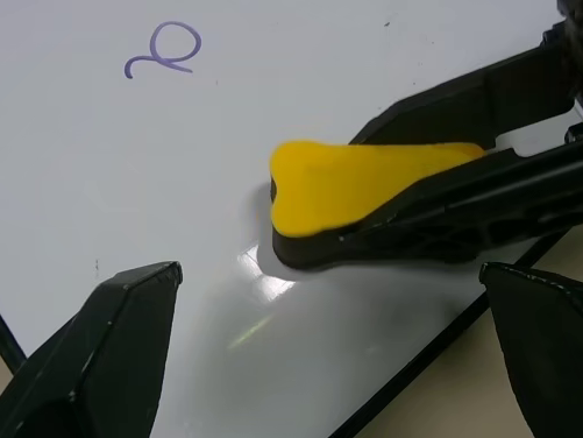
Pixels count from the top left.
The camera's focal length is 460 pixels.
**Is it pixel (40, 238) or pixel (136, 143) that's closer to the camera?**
pixel (40, 238)

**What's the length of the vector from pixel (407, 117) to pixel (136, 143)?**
approximately 8.7 centimeters

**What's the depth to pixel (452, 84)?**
approximately 13.9 centimeters

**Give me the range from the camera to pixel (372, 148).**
approximately 13.9 centimeters

